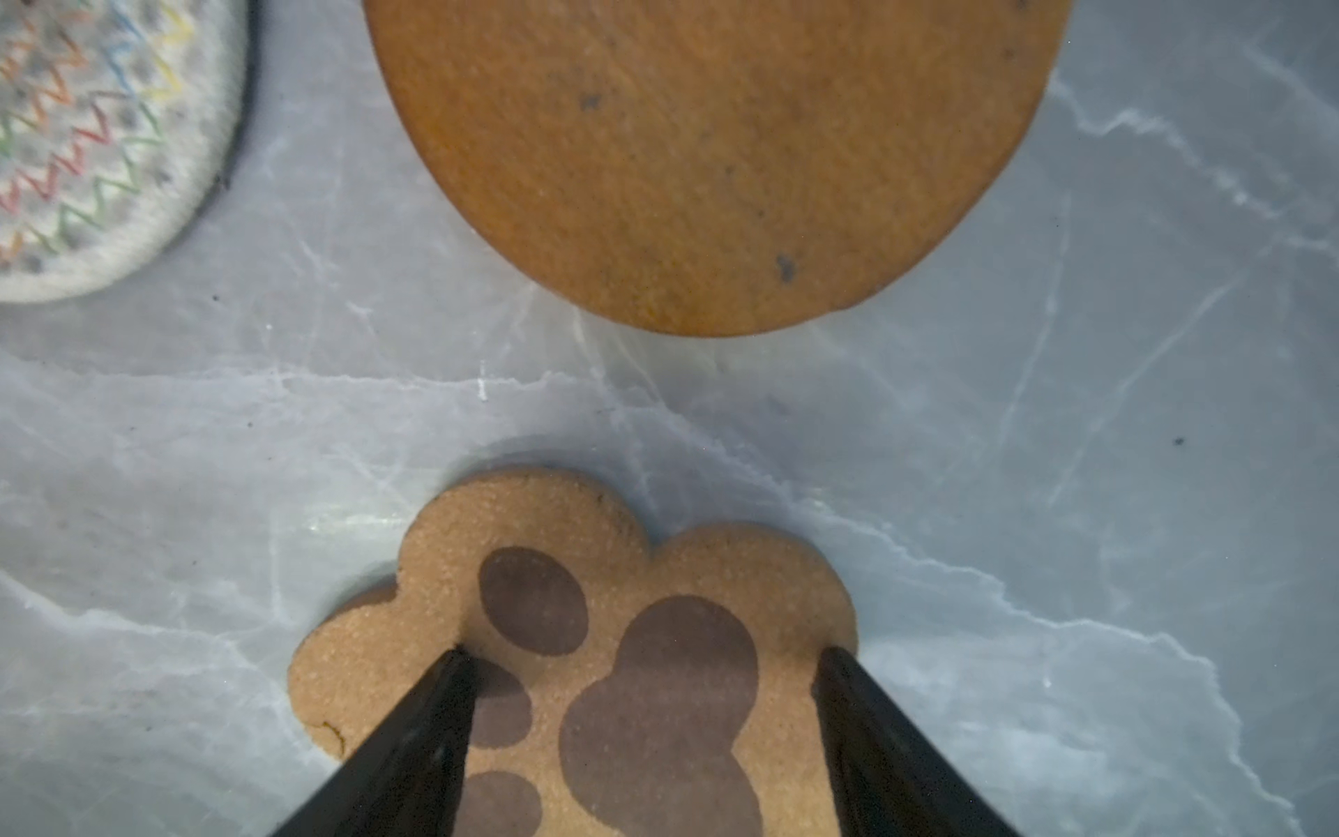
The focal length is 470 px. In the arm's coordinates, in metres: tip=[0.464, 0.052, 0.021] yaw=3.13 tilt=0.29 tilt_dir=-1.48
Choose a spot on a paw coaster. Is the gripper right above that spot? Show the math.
Paw coaster: pixel (648, 655)
Where the gripper would land: (649, 662)
Gap right in the picture ≈ 0.000 m
Gap up in the picture ≈ 0.001 m
Picture right, in the arm's axes = (cos(yaw), sin(yaw)) = (cos(3.13), sin(3.13)) = (-1.000, 0.012)
Picture up, in the arm's axes = (-sin(yaw), cos(yaw)) = (-0.012, -1.000)
Move = gap right × picture right + gap up × picture up = 0.000 × (-1.000, 0.012) + 0.001 × (-0.012, -1.000) = (0.000, -0.001) m
Goal = tip + move = (0.464, 0.052) + (0.000, -0.001) = (0.464, 0.051) m
Distance to move = √(0.000² + (-0.001)²) = 0.001 m
Lined up (within 0.02 m)? 0.001 < 0.02, so yes
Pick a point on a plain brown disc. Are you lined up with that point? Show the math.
Plain brown disc: pixel (713, 161)
Where the gripper would land: (649, 662)
Gap right in the picture ≈ 0.011 m
Gap up in the picture ≈ 0.089 m
Picture right, in the arm's axes = (cos(yaw), sin(yaw)) = (cos(3.13), sin(3.13)) = (-1.000, 0.012)
Picture up, in the arm's axes = (-sin(yaw), cos(yaw)) = (-0.012, -1.000)
Move = gap right × picture right + gap up × picture up = 0.011 × (-1.000, 0.012) + 0.089 × (-0.012, -1.000) = (-0.012, -0.089) m
Goal = tip + move = (0.464, 0.052) + (-0.012, -0.089) = (0.452, -0.037) m
Distance to move = √((-0.012)² + (-0.089)²) = 0.090 m
Lined up (within 0.02 m)? 0.090 ≥ 0.02, so no
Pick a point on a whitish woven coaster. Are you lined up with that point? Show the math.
Whitish woven coaster: pixel (123, 77)
Where the gripper would land: (649, 662)
Gap right in the picture ≈ -0.091 m
Gap up in the picture ≈ 0.104 m
Picture right, in the arm's axes = (cos(yaw), sin(yaw)) = (cos(3.13), sin(3.13)) = (-1.000, 0.012)
Picture up, in the arm's axes = (-sin(yaw), cos(yaw)) = (-0.012, -1.000)
Move = gap right × picture right + gap up × picture up = -0.091 × (-1.000, 0.012) + 0.104 × (-0.012, -1.000) = (0.090, -0.105) m
Goal = tip + move = (0.464, 0.052) + (0.090, -0.105) = (0.554, -0.053) m
Distance to move = √(0.090² + (-0.105)²) = 0.138 m
Lined up (within 0.02 m)? 0.138 ≥ 0.02, so no
